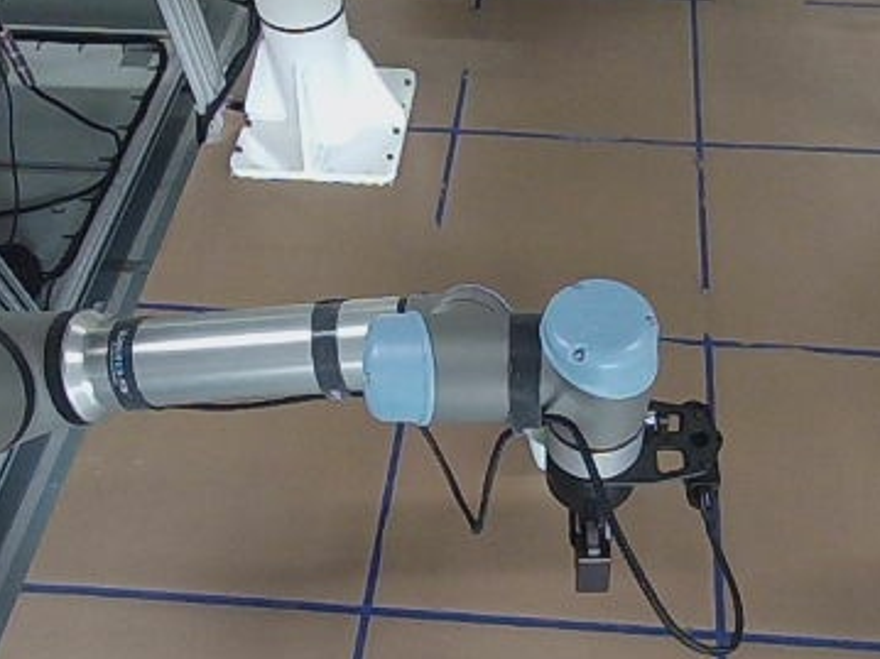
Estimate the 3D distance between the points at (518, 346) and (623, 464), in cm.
14.1
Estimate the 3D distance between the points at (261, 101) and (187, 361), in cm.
86.4
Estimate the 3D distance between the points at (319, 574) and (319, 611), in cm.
4.3
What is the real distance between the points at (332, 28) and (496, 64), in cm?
35.7
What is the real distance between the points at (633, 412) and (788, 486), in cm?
57.3
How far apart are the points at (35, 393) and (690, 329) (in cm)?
81.4
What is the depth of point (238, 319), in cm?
72.5
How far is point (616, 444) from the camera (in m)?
0.637
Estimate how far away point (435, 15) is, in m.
1.652
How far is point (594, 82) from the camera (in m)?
1.566
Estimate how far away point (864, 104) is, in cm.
152.2
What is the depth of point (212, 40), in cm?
138.3
